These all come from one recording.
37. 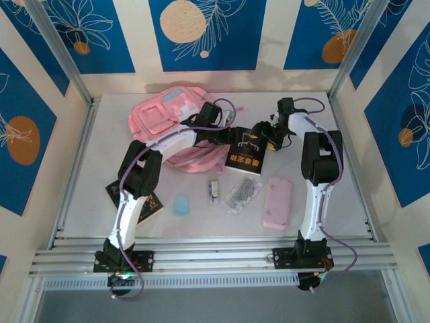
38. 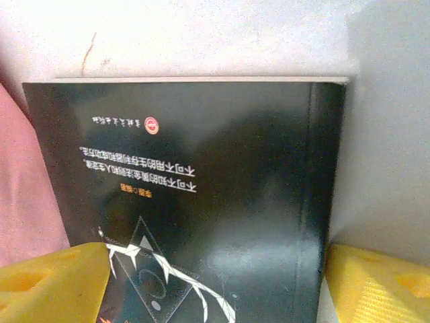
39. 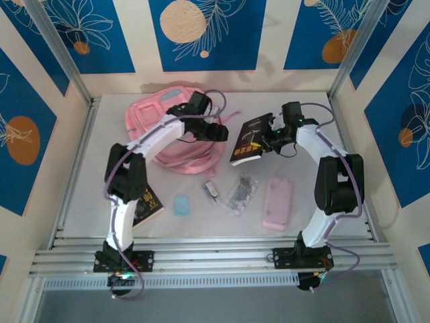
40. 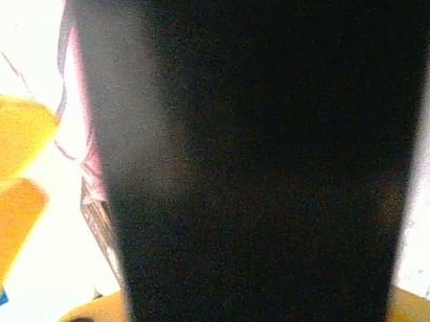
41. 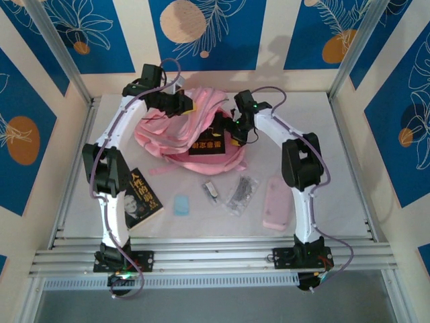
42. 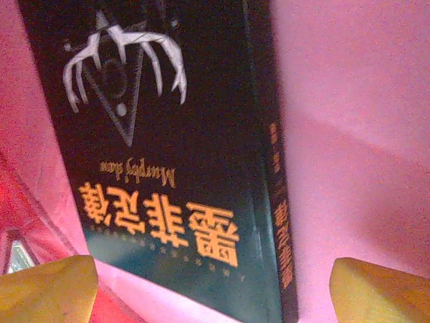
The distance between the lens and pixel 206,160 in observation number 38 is 8.6 cm.
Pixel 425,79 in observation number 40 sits 16.0 cm from the camera.
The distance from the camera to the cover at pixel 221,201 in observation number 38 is 8.9 cm.
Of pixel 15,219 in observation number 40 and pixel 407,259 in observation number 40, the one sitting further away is pixel 407,259 in observation number 40.
